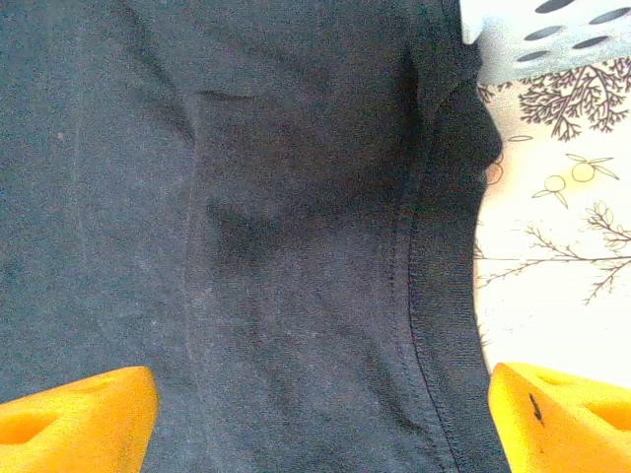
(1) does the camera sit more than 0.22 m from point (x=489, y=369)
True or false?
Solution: false
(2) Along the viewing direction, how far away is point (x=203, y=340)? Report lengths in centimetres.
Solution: approx. 18 cm
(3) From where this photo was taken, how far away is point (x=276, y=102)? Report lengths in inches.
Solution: approx. 7 in
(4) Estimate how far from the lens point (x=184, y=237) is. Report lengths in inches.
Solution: approx. 7 in
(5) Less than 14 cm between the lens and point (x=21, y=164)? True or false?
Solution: false
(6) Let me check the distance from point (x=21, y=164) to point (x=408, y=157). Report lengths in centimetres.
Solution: approx. 22 cm
